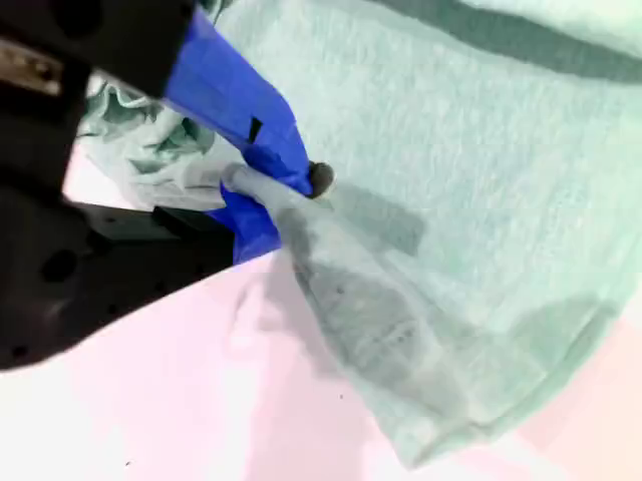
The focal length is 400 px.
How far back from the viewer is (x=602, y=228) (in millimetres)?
114

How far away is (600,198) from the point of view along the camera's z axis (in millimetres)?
116
